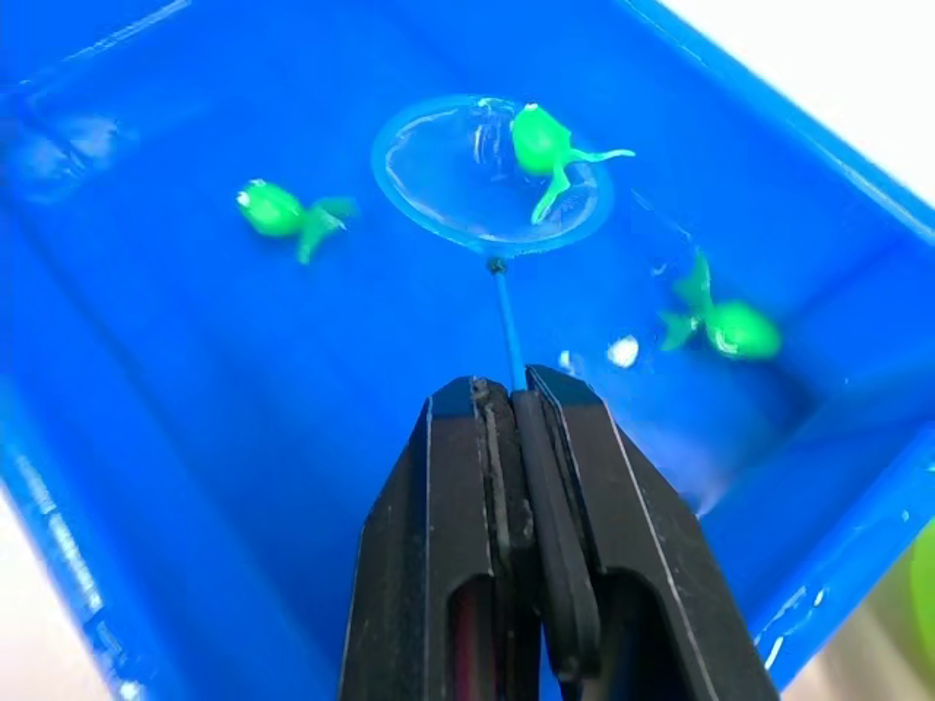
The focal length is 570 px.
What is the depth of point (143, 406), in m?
0.178
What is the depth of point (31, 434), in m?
0.112
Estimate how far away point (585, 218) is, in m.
0.186
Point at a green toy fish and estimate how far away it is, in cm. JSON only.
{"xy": [278, 215], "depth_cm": 19.5}
